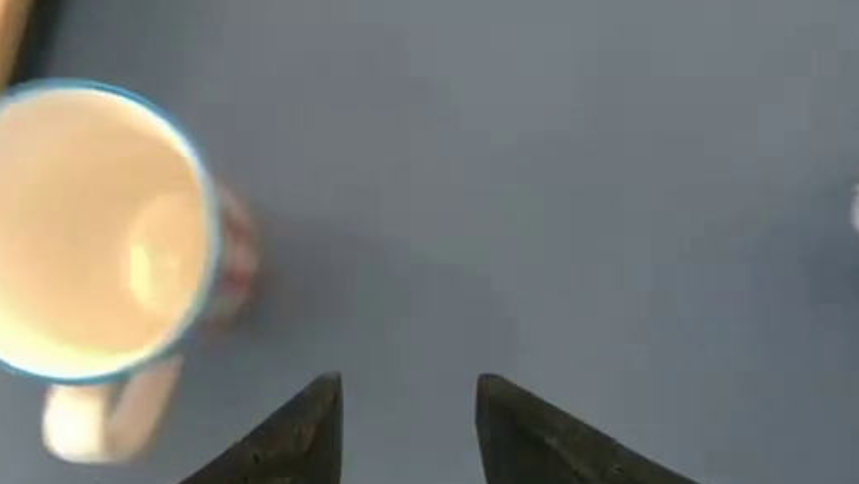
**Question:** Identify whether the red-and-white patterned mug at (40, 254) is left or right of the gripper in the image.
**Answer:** Going by the photo, left.

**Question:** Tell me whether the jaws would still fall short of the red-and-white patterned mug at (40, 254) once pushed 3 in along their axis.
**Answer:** nope

